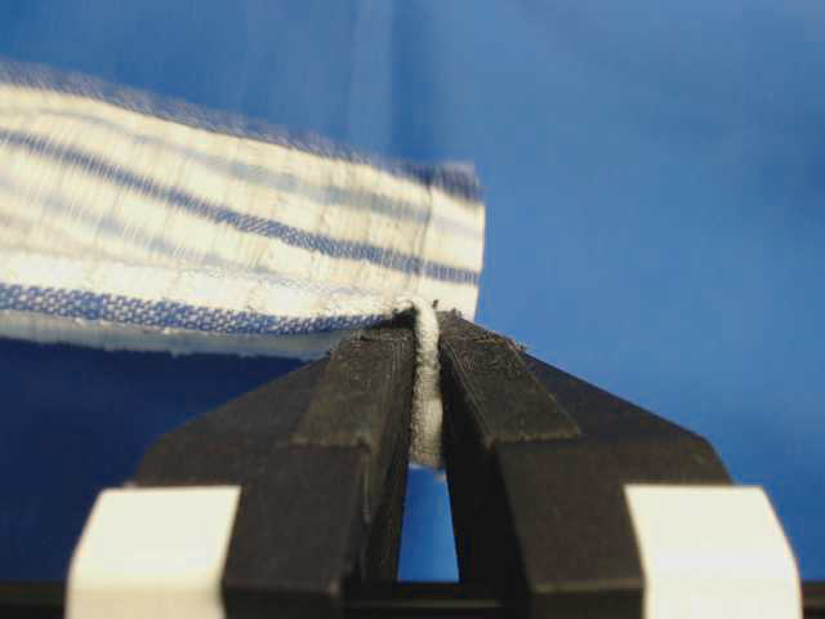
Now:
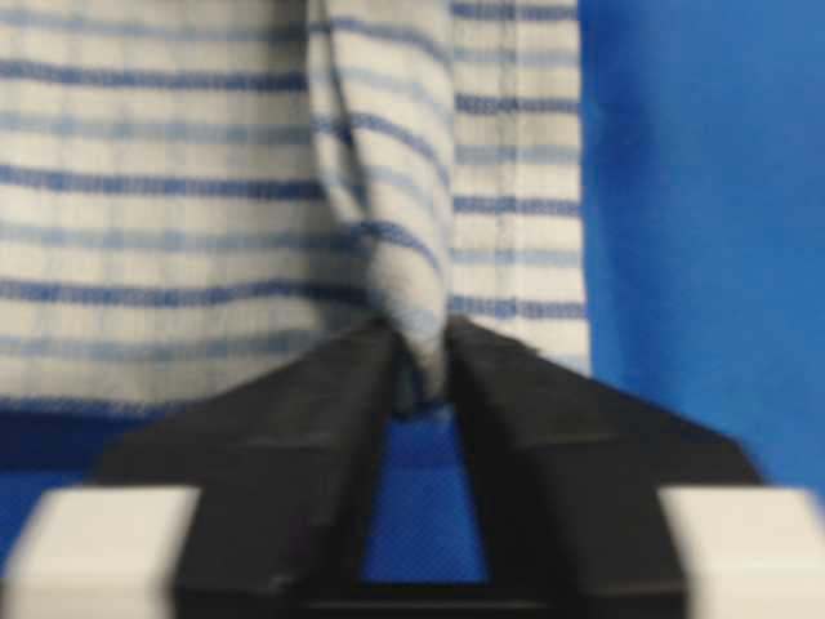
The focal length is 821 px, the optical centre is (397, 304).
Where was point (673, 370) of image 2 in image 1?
out of view
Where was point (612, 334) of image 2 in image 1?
out of view
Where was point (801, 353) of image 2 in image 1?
out of view
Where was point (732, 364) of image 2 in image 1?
out of view
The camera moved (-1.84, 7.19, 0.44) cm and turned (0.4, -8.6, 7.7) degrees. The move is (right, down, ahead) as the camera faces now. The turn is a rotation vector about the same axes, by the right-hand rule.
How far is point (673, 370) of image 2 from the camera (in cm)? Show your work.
Same point in image 1: out of view, so can't triangulate
Depth by eye ≈ 18.7 cm
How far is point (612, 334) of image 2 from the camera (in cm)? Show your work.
Same point in image 1: out of view, so can't triangulate
Depth by eye ≈ 18.7 cm
